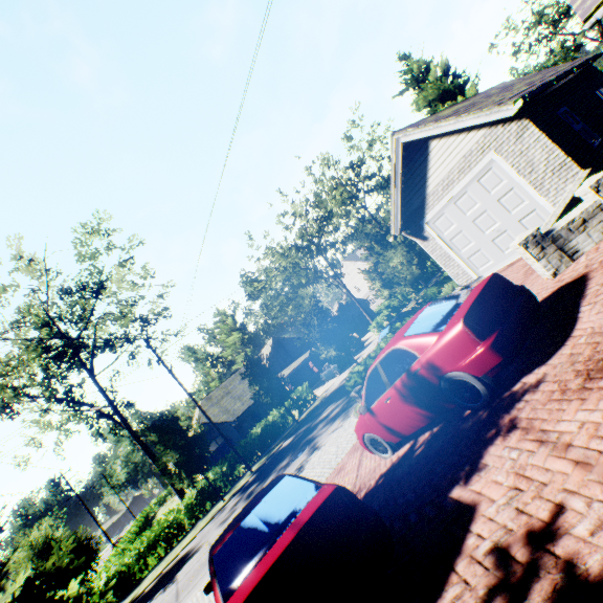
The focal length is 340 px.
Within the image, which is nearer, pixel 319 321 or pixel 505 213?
pixel 505 213

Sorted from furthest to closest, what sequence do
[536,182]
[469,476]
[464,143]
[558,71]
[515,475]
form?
[558,71] > [464,143] > [536,182] > [469,476] > [515,475]

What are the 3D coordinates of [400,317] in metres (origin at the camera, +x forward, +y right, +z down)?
(20.28, 6.01, 1.00)

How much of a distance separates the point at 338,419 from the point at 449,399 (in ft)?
42.4

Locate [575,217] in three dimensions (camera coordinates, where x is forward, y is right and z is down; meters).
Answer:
(5.94, 4.87, -1.49)

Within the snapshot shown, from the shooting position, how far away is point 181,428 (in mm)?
21924

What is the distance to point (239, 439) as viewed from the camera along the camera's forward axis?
112 ft

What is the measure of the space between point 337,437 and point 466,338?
1142cm

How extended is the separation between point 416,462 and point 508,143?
9.43 meters

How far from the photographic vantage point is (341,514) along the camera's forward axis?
3.45 meters

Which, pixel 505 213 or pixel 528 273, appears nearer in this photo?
pixel 528 273

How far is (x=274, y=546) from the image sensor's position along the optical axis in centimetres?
339

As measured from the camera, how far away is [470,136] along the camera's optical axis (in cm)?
1038

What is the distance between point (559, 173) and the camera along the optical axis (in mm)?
9355

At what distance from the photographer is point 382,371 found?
622 cm

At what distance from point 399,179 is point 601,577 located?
11961 millimetres

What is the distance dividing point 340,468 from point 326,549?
825 centimetres

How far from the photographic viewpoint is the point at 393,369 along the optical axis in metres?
5.94

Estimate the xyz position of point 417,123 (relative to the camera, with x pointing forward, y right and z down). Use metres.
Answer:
(12.22, 4.21, -6.48)

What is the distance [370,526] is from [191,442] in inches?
826

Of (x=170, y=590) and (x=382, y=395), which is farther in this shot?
(x=170, y=590)

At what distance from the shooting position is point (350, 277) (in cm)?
6624

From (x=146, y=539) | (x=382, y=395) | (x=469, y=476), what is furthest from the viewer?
(x=146, y=539)
